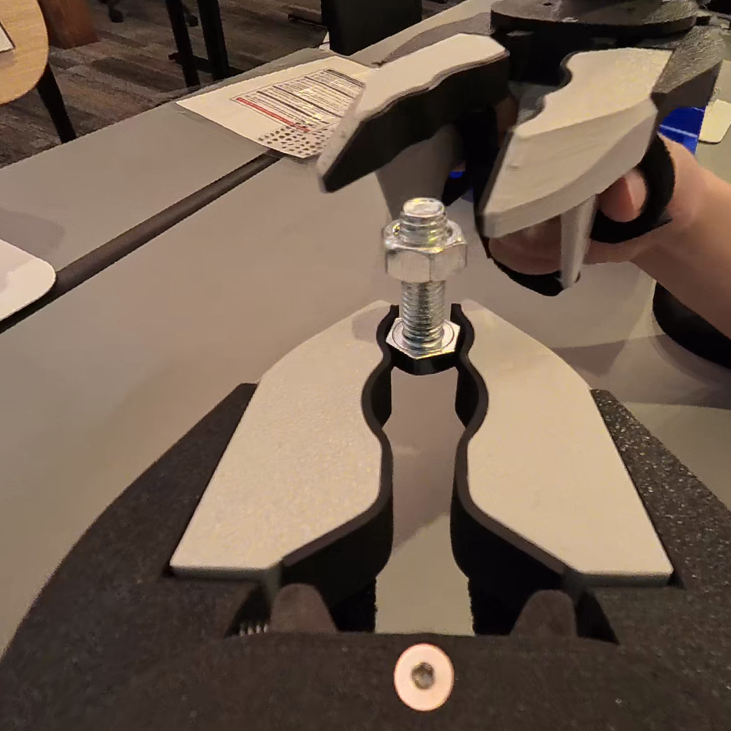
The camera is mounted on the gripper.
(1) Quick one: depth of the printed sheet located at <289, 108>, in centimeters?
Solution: 59.3cm
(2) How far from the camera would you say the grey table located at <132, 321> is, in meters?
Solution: 0.355m
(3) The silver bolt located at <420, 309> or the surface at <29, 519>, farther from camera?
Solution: the surface at <29, 519>
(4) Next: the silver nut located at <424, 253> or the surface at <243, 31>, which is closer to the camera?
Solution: the silver nut located at <424, 253>
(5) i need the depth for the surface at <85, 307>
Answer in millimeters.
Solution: 362mm
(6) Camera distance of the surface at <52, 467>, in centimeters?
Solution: 28.5cm
